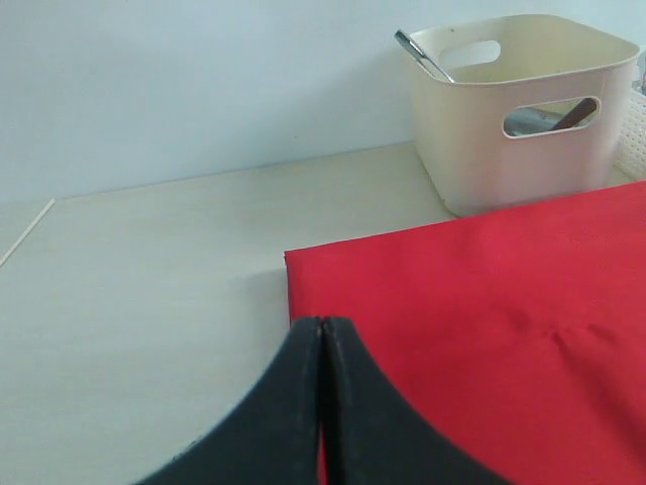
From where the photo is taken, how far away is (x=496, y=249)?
0.412 m

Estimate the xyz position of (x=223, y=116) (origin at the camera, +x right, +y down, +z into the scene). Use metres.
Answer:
(-0.123, -0.130, 0.624)

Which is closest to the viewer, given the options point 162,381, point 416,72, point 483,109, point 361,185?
point 162,381

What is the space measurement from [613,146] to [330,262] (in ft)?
0.888

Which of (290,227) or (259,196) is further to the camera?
(259,196)

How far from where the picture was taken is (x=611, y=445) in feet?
0.879

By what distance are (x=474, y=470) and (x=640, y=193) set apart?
47.5cm

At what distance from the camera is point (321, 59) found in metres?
0.597

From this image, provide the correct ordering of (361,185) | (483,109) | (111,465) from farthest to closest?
(361,185), (483,109), (111,465)

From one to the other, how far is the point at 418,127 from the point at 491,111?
17.5 cm

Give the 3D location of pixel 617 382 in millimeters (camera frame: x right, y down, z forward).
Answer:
(178, 97, 301)

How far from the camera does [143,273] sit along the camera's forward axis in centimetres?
48.8

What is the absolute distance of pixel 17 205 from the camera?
2.190 ft

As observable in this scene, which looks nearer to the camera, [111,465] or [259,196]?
[111,465]

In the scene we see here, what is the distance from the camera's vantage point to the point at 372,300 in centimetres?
38.3

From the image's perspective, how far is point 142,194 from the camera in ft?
2.116

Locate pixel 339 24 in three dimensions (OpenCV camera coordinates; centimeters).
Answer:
(2.1, -22.6, 57.8)

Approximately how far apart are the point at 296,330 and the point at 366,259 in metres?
0.325

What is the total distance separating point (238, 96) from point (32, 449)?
1.390ft

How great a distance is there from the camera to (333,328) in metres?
0.107

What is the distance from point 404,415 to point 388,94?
0.589 m

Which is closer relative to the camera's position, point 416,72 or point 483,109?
point 483,109

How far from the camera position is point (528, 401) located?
0.299m
